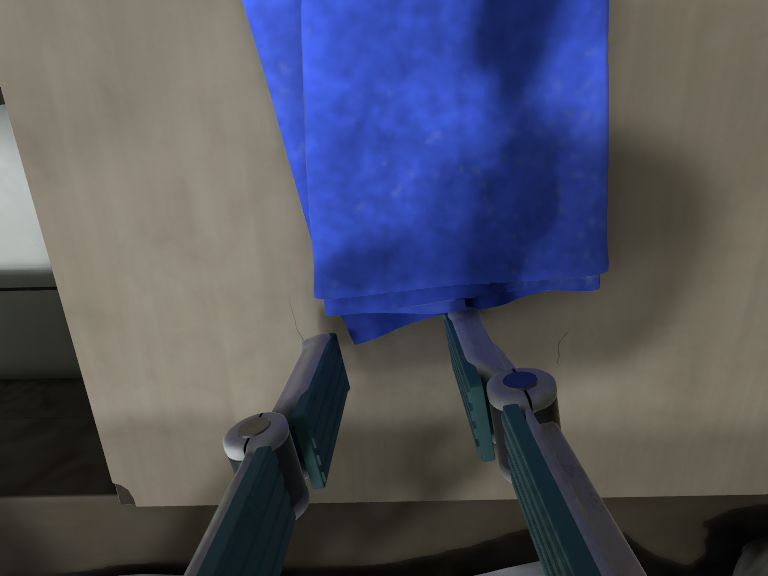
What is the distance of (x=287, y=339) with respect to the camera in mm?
203

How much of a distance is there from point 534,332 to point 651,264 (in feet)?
0.168

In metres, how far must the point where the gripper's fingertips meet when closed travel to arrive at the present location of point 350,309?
0.027

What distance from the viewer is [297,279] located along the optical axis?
0.634ft

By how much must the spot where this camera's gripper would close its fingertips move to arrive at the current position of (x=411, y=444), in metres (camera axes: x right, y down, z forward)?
(0.009, 0.041, 0.051)

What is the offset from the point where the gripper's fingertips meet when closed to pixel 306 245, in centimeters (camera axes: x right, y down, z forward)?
(-3.3, -4.6, 1.8)

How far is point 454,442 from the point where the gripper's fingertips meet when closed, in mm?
70

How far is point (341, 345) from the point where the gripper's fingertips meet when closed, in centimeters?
4.0

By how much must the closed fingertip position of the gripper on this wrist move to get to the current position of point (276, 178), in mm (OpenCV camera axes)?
(-43, -69, 9)

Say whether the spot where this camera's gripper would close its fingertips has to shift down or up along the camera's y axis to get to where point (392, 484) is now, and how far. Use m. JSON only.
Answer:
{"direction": "down", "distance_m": 0.062}

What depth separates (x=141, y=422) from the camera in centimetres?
21.7

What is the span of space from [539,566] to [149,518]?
0.196 meters

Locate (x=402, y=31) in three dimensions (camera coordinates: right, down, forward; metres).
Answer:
(0.006, -0.077, 0.148)

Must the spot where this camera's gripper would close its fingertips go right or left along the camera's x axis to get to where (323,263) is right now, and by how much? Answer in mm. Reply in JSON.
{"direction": "left", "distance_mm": 25}

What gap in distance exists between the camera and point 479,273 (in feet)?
0.552

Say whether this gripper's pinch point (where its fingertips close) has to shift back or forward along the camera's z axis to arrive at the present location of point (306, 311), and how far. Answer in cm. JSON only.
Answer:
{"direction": "forward", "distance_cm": 2.8}

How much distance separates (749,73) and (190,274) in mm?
212

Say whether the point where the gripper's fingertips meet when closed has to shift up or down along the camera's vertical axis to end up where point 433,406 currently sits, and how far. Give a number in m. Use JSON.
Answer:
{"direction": "down", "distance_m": 0.022}

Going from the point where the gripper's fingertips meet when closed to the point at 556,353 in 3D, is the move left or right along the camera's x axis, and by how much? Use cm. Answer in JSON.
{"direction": "right", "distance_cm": 6.8}

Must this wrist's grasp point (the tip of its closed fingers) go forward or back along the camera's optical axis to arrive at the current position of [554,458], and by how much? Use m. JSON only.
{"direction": "back", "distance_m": 0.075}
